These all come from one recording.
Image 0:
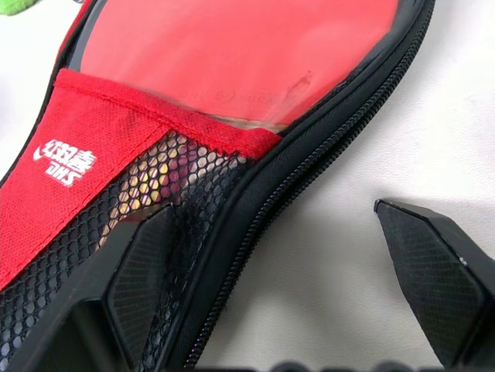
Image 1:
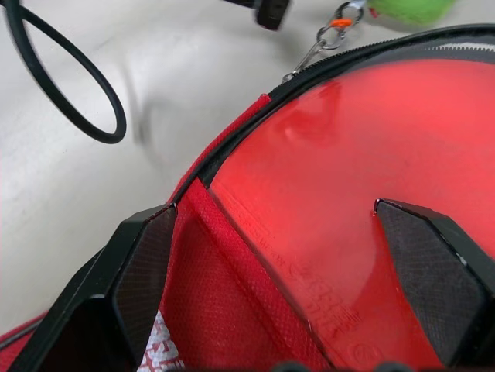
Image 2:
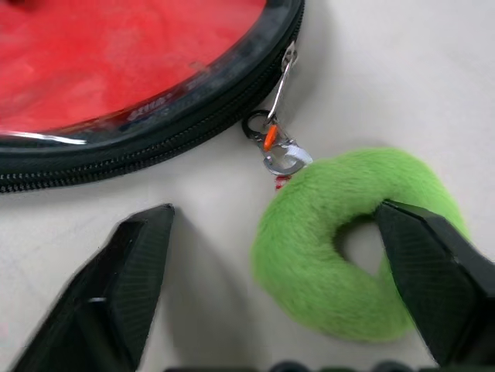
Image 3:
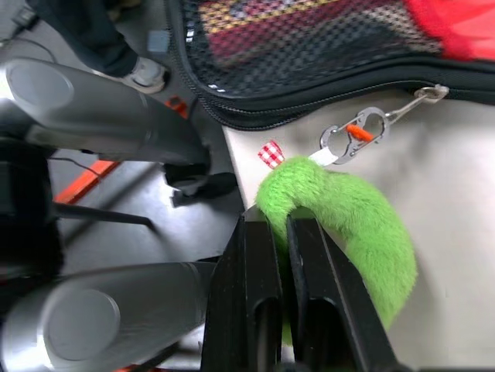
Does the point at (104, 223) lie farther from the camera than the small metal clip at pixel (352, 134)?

Yes.

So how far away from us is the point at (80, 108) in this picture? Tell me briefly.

Roughly 31.3cm.

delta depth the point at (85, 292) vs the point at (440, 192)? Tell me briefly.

Roughly 11.9cm.

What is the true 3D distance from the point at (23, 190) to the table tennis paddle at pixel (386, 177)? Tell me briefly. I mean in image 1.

Around 15.7cm, point to point.

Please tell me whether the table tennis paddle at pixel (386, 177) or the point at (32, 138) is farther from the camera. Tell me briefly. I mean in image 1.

It's the point at (32, 138).

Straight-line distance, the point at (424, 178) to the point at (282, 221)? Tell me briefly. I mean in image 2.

Approximately 5.1cm.

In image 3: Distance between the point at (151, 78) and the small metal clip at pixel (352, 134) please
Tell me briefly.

Roughly 103.8cm in a straight line.

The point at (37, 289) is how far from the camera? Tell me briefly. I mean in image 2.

The point at (37, 289) sits about 9.2cm away.

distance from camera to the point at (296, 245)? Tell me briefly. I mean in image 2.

I'd say 8.7cm.

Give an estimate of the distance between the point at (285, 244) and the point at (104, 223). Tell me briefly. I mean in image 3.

The distance is about 94.4cm.

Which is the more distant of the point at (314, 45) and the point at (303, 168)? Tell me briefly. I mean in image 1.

The more distant is the point at (314, 45).

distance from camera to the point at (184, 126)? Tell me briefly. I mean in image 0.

Around 10.5cm.

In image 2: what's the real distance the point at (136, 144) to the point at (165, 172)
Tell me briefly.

Somewhere around 1.6cm.

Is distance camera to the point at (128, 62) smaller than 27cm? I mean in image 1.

Yes.

